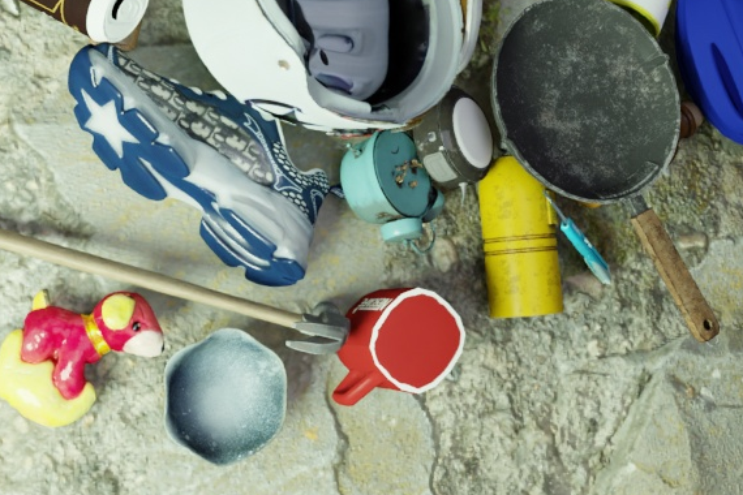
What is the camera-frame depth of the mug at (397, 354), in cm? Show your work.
Edge pixels: (335, 352), (461, 352)
Real size across the line of sight ≈ 11.0 cm
Size in the image = 461 - 335 = 126 px
Focal length ≈ 1200 px
Depth = focal length × real size / size in the image = 1200 × 11.0 / 126 = 104.8 cm
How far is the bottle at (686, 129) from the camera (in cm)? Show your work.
Edge pixels: (693, 103), (595, 207)
Real size across the line of sight ≈ 14.3 cm
Size in the image = √((693 - 595)² + (207 - 103)²) = 143 px
Depth = focal length × real size / size in the image = 1200 × 14.3 / 143 = 120.0 cm
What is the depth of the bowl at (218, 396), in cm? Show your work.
Edge pixels: (226, 327), (226, 464)
Real size across the line of sight ≈ 11.6 cm
Size in the image = 464 - 327 = 137 px
Depth = focal length × real size / size in the image = 1200 × 11.6 / 137 = 101.6 cm
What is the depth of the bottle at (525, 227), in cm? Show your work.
Edge pixels: (509, 155), (525, 317)
Real size across the line of sight ≈ 15.4 cm
Size in the image = √((525 - 509)² + (317 - 155)²) = 163 px
Depth = focal length × real size / size in the image = 1200 × 15.4 / 163 = 113.4 cm
